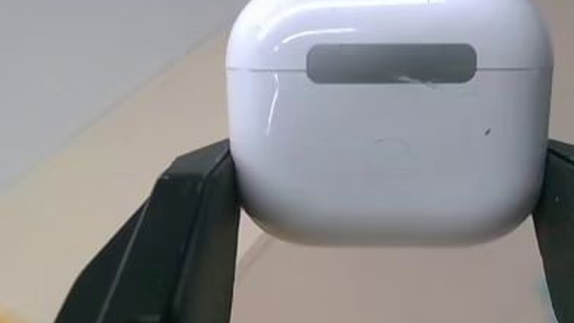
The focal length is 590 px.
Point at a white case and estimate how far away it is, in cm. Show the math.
Position in the image: (388, 95)
Opposite edges: (229, 110), (548, 110)
Span in the image = 548 - 229 = 319 px
Actual span ~ 4.7 cm
Depth = focal length * actual span / span in the image = 590 * 4.7 / 319 = 8.7 cm
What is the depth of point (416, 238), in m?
0.090
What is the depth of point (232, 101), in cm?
9.0
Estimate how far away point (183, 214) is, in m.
0.075
